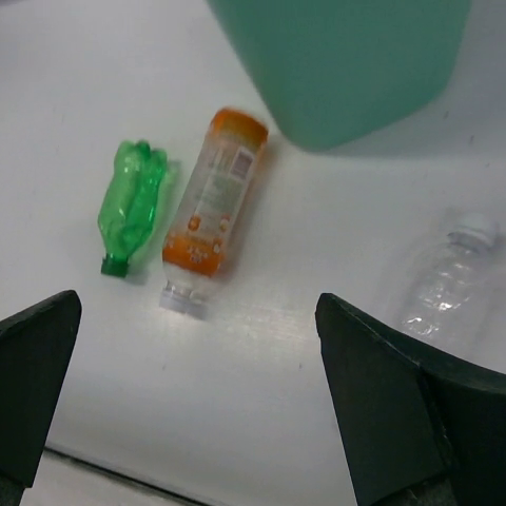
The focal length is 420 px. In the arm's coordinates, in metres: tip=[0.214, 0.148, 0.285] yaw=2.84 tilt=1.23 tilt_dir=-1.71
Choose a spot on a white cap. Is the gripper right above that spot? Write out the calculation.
White cap: pixel (474, 226)
Where the gripper would land: (328, 355)
Gap right in the picture ≈ 0.130 m
Gap up in the picture ≈ 0.095 m
Picture right, in the arm's axes = (cos(yaw), sin(yaw)) = (cos(2.84), sin(2.84)) = (-0.955, 0.297)
Picture up, in the arm's axes = (-sin(yaw), cos(yaw)) = (-0.297, -0.955)
Move = gap right · picture right + gap up · picture up = 0.130 · (-0.955, 0.297) + 0.095 · (-0.297, -0.955) = (-0.152, -0.052) m
Target = tip + move = (0.214, 0.148) + (-0.152, -0.052) = (0.062, 0.096) m
Length of the move = √((-0.152)² + (-0.052)²) = 0.161 m
Lined up (within 0.02 m)? 0.161 ≥ 0.02, so no
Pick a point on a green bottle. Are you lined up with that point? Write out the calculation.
Green bottle: pixel (129, 213)
Where the gripper would land: (328, 355)
Gap right in the picture ≈ -0.199 m
Gap up in the picture ≈ 0.158 m
Picture right, in the arm's axes = (cos(yaw), sin(yaw)) = (cos(2.84), sin(2.84)) = (-0.955, 0.297)
Picture up, in the arm's axes = (-sin(yaw), cos(yaw)) = (-0.297, -0.955)
Move = gap right · picture right + gap up · picture up = -0.199 · (-0.955, 0.297) + 0.158 · (-0.297, -0.955) = (0.143, -0.210) m
Target = tip + move = (0.214, 0.148) + (0.143, -0.210) = (0.357, -0.062) m
Length of the move = √(0.143² + (-0.210)²) = 0.254 m
Lined up (within 0.02 m)? 0.254 ≥ 0.02, so no
